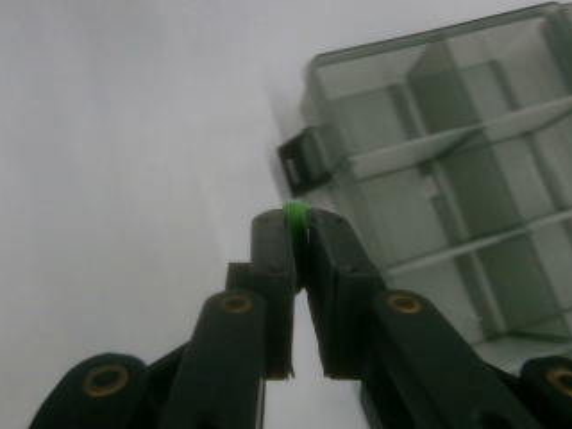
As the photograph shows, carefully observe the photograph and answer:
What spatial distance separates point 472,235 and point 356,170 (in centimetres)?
7.2

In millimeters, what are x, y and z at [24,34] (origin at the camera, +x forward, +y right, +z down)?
(196, -139, -95)

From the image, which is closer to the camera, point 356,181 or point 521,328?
point 356,181

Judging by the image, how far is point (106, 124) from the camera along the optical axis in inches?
7.57

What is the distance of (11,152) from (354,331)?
0.193 meters

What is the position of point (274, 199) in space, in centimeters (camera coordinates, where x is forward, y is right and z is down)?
(19.7, -0.6, -0.8)

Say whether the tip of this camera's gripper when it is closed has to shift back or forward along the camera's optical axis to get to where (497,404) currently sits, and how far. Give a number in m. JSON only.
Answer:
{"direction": "back", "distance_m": 0.066}

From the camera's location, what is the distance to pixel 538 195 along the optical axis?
0.704 ft

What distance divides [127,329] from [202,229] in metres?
0.058

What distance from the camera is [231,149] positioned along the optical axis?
0.199 metres

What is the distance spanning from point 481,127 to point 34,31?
0.227m

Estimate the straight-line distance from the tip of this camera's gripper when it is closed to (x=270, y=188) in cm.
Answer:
8.7

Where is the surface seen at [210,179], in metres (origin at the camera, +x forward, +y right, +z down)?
(0.194, -0.038, -0.018)

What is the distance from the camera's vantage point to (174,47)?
206mm

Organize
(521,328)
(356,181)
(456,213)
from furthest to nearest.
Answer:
(456,213), (521,328), (356,181)

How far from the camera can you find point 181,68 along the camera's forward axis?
0.669 ft

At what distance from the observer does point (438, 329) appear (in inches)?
2.39

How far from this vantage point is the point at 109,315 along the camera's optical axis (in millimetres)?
175

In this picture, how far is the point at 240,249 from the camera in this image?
0.620 feet

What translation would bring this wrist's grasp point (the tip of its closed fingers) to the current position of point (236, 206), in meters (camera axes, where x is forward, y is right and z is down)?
(0.080, -0.026, -0.011)

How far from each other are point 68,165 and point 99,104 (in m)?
0.035

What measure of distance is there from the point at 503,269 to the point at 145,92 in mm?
196

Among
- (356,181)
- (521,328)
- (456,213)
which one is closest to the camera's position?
(356,181)

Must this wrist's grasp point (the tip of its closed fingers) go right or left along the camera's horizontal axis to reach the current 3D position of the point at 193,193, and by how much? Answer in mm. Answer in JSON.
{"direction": "left", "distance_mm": 47}

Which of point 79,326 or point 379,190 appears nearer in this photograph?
point 79,326

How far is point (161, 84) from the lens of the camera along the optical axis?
20.1 cm
